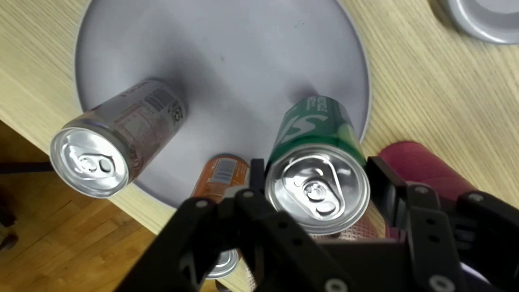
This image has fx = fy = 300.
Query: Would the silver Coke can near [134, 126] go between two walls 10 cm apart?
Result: yes
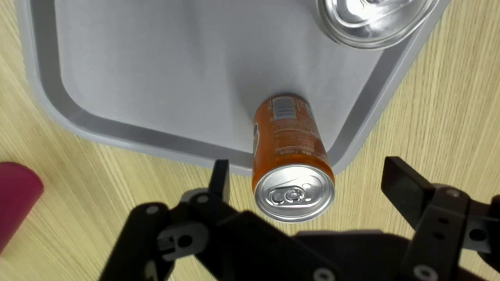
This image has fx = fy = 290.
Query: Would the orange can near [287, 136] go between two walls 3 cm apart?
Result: no
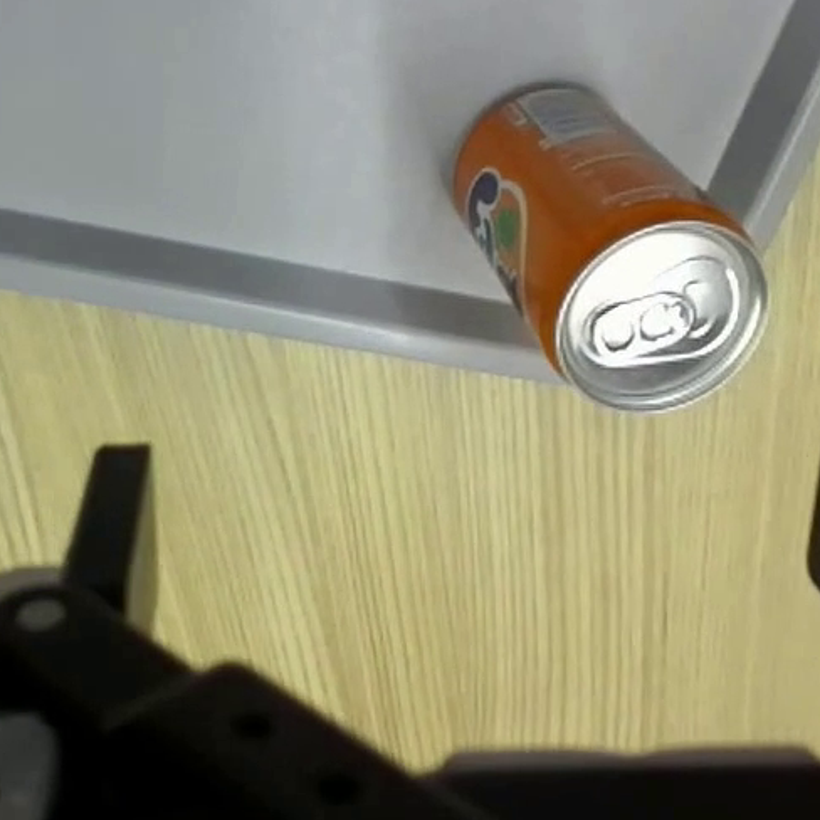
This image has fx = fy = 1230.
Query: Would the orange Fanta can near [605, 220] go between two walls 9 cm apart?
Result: yes
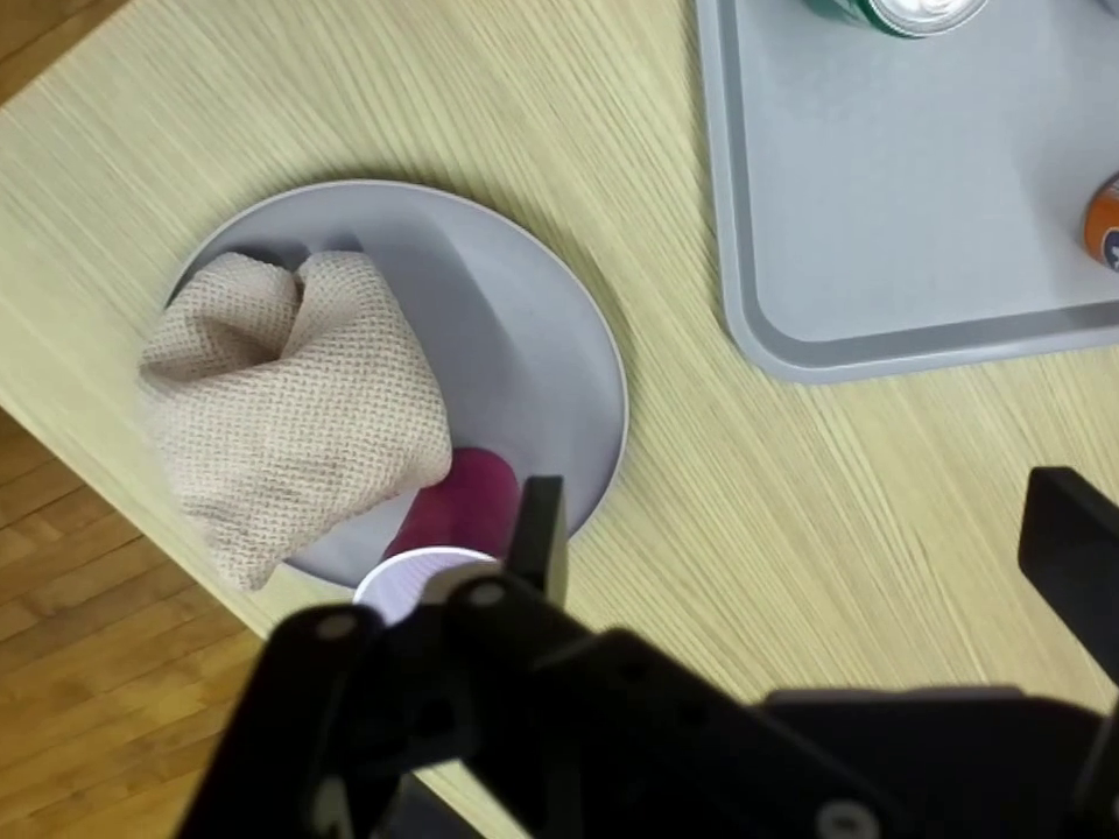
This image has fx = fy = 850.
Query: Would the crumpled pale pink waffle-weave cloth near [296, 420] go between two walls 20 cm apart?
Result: yes
